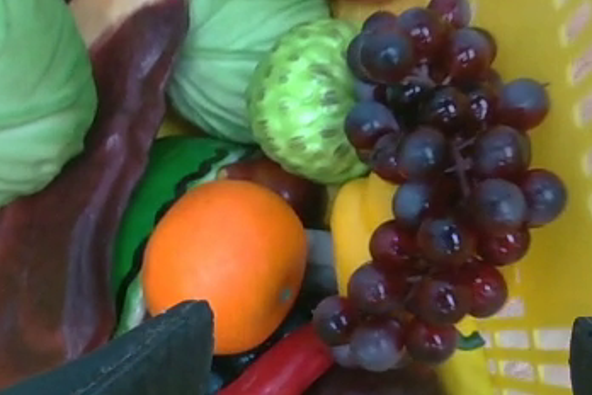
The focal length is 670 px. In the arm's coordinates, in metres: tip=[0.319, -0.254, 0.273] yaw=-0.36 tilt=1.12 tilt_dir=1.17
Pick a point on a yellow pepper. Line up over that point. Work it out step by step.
Yellow pepper: at (364, 200)
Going straight down, the gripper lands at: (366, 357)
Error right in the image: about -0.002 m
Error up in the image: about 0.071 m
Image right, in the arm's axes = (cos(yaw), sin(yaw)) = (cos(-0.36), sin(-0.36)) = (0.936, -0.352)
Image up, in the arm's axes = (-sin(yaw), cos(yaw)) = (0.352, 0.936)
Move = error right * image right + error up * image up = -0.002 * (0.936, -0.352) + 0.071 * (0.352, 0.936) = (0.023, 0.067) m
Goal = tip + move = (0.319, -0.254) + (0.023, 0.067) = (0.342, -0.187) m
Distance to move = sqrt(0.023^2 + 0.067^2) = 0.071 m
Lined up to begin with (within 0.02 m)? 0.071 >= 0.02, so no
